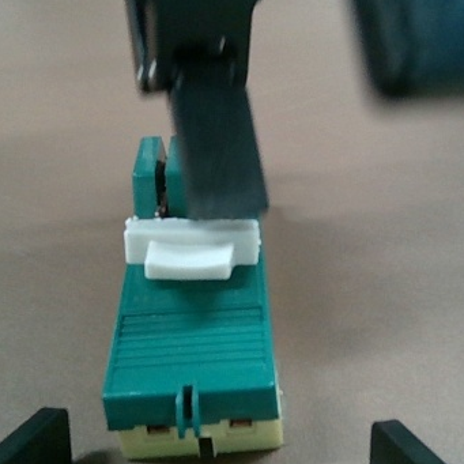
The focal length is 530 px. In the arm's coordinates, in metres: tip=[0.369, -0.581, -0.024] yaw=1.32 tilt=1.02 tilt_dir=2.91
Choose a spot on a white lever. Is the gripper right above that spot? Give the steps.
White lever: pixel (191, 248)
Spot straight below the gripper: (224, 433)
Offset right in the picture ≈ -0.005 m
Offset up in the picture ≈ 0.019 m
Picture right, in the arm's axes = (cos(yaw), sin(yaw)) = (cos(1.32), sin(1.32)) = (0.248, 0.969)
Picture up, in the arm's axes = (-sin(yaw), cos(yaw)) = (-0.969, 0.248)
Move = offset right × picture right + offset up × picture up = -0.005 × (0.248, 0.969) + 0.019 × (-0.969, 0.248) = (-0.020, 0.000) m
New position = tip + move = (0.369, -0.581) + (-0.020, 0.000) = (0.349, -0.581) m
Distance to move = √((-0.020)² + 0.000²) = 0.02000 m
Lined up (within 0.02 m)? 0.02000 ≥ 0.02, so no
